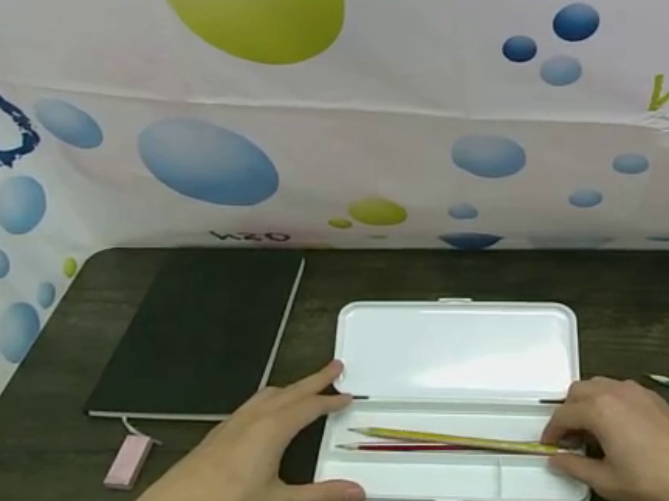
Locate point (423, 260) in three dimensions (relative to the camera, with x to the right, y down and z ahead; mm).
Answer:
(93, 12, 753)

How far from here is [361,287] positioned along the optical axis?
2.389ft

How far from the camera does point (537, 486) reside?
539 mm

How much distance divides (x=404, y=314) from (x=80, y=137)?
12.90 inches

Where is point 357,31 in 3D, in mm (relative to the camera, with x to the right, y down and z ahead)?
(15, -161, 473)

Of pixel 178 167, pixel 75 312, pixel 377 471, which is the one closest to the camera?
pixel 377 471

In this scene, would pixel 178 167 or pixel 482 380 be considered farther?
pixel 178 167

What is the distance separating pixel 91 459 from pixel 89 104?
31.3cm

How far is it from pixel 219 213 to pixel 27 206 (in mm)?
174

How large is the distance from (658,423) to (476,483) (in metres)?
0.15

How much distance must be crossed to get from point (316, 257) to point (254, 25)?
328 millimetres

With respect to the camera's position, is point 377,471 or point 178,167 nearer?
point 377,471

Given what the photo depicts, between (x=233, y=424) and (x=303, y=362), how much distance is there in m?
0.15

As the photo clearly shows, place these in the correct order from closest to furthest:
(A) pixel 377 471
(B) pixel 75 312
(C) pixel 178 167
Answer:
1. (A) pixel 377 471
2. (C) pixel 178 167
3. (B) pixel 75 312

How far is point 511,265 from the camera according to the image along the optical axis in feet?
2.39

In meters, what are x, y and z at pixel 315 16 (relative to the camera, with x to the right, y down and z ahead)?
(-0.013, -0.170, 0.469)

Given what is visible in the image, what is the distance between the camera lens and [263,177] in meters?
0.65

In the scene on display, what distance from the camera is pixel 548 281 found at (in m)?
0.70

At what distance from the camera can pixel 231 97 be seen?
56.0cm

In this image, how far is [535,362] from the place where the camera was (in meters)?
0.59

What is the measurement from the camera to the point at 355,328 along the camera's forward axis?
0.63 meters

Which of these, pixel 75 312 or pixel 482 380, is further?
pixel 75 312

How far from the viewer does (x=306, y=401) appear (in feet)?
1.82
